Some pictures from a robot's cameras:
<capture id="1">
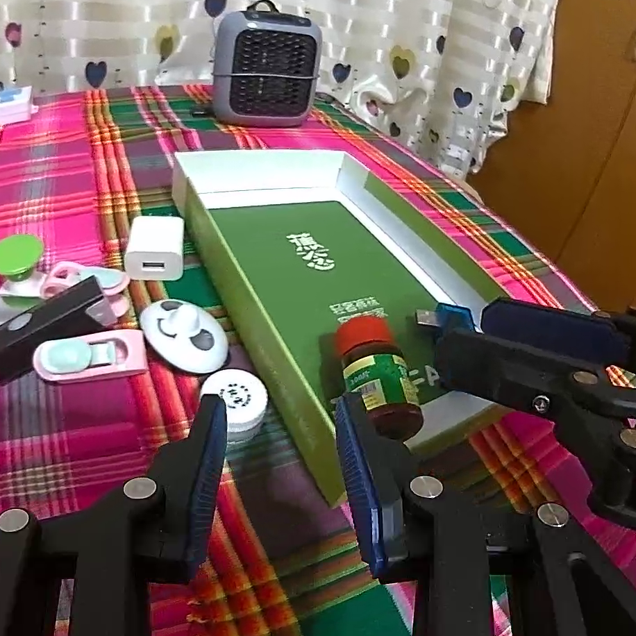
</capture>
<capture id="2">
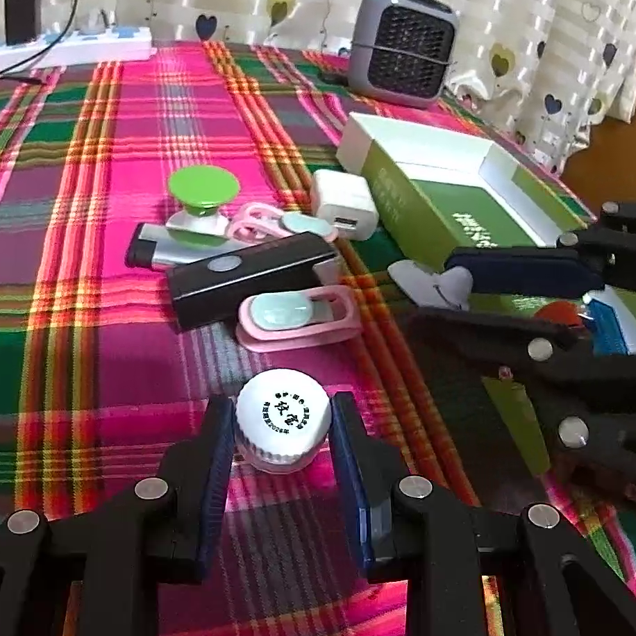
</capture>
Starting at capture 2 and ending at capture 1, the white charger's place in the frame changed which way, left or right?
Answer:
Left
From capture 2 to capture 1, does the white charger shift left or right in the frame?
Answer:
Left
